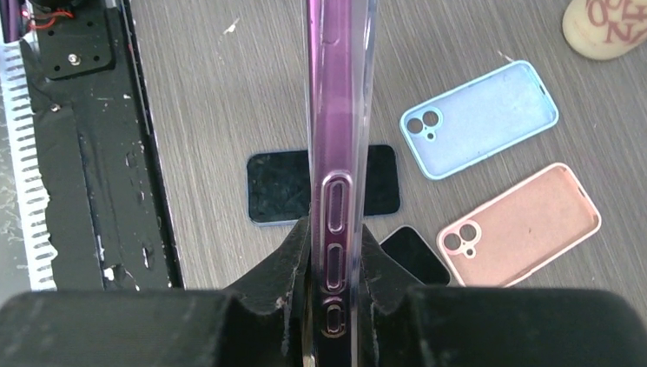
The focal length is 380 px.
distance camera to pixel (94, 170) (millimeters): 381
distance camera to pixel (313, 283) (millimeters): 92
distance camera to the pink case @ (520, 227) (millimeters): 352
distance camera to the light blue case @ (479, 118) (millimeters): 371
